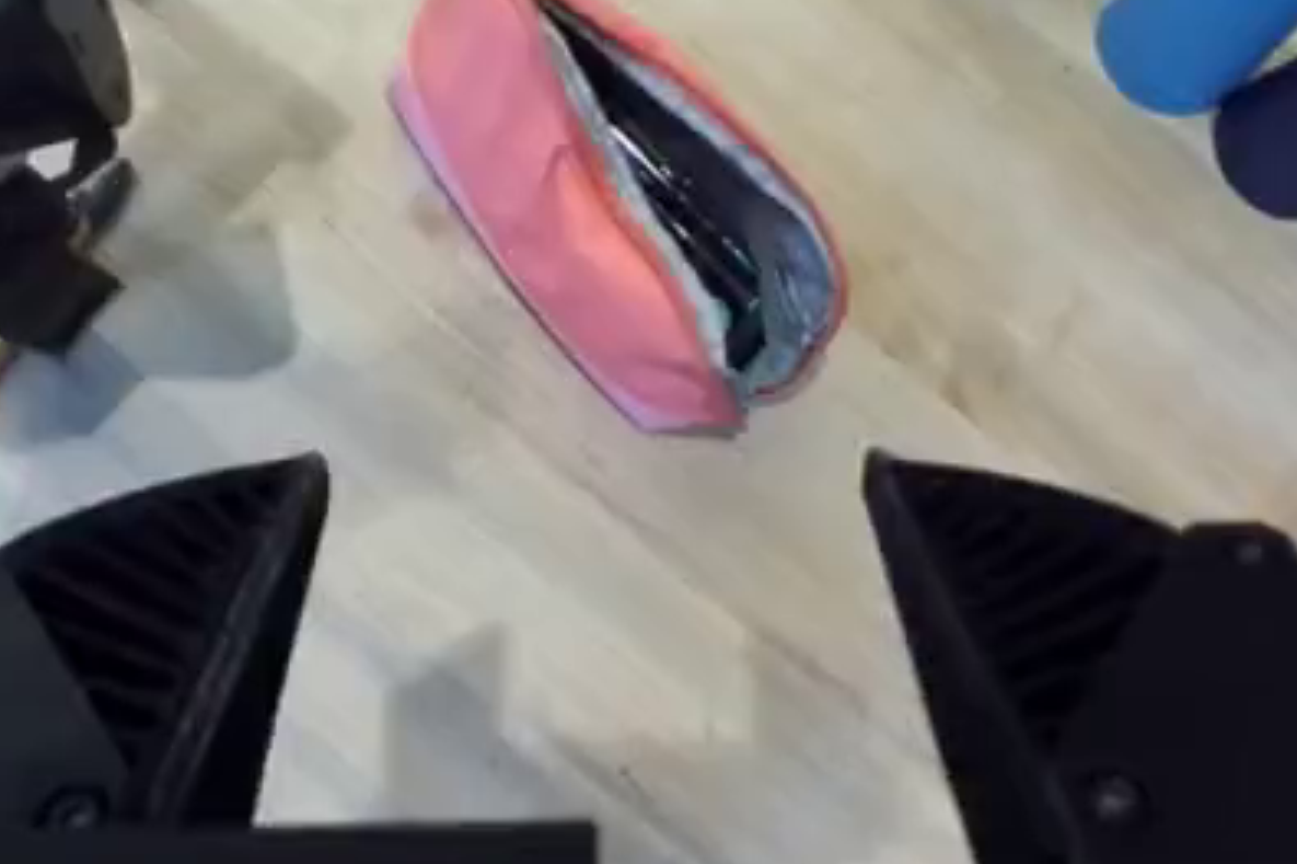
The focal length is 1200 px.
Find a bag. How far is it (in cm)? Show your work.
Position in the image: (635, 208)
Endpoints: (502, 270), (712, 95)
Apparent size = √((712 - 502)² + (270 - 95)²) = 273 px
True size ≈ 11.4 cm
Depth = focal length × true size / apparent size = 1200 × 11.4 / 273 = 50.1 cm
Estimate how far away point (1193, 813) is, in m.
0.107
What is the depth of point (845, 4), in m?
0.584
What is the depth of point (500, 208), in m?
0.504
